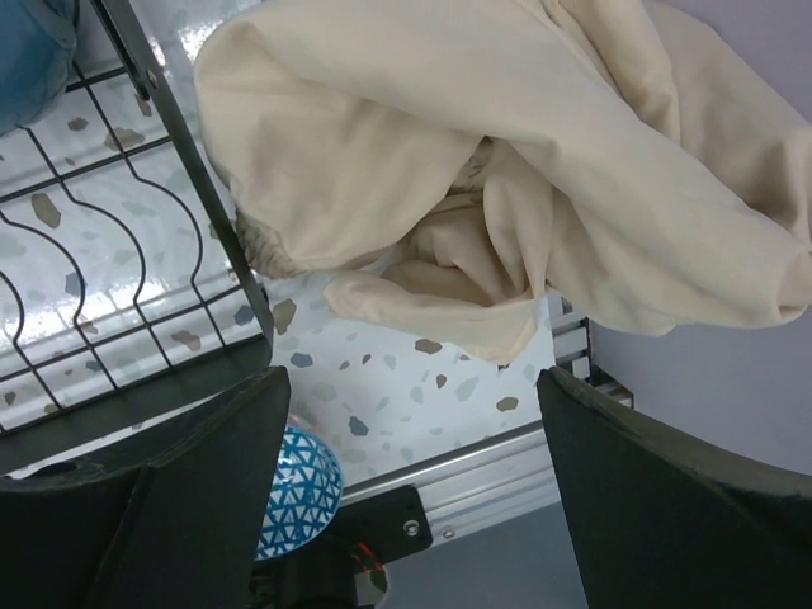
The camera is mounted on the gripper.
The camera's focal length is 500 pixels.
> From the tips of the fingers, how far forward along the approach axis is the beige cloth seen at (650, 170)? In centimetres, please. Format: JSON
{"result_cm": 7.9}
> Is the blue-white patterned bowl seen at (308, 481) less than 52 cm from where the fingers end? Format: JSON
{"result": true}
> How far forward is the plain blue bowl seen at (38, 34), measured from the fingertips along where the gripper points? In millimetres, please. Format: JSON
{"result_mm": 121}
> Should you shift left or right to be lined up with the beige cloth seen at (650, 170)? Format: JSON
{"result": "right"}
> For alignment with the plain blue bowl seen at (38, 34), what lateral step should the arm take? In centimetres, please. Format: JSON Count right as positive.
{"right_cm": -14.3}
